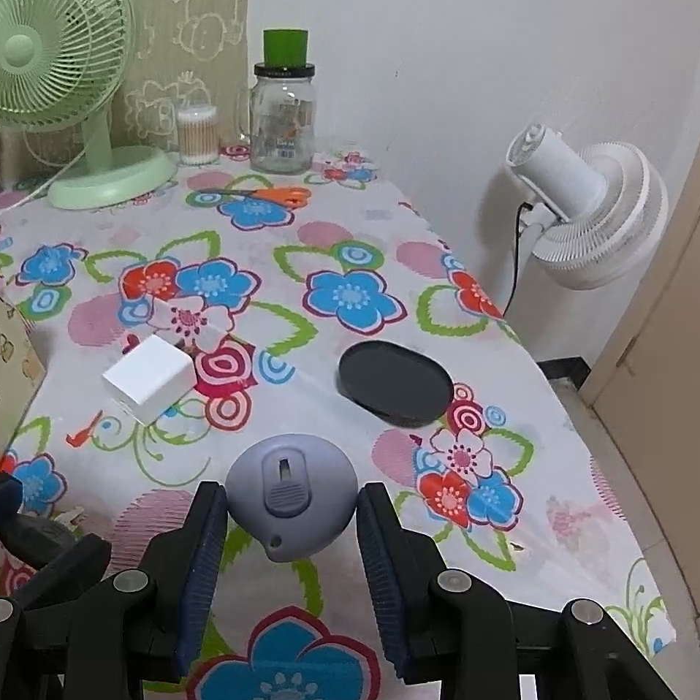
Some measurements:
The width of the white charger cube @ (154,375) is 4.9 cm.
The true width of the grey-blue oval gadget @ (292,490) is 3.6 cm.
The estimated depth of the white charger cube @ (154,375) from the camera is 25.7 cm.
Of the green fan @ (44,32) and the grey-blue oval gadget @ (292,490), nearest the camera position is the grey-blue oval gadget.
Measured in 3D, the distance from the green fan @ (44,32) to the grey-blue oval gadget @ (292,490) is 44.2 cm.
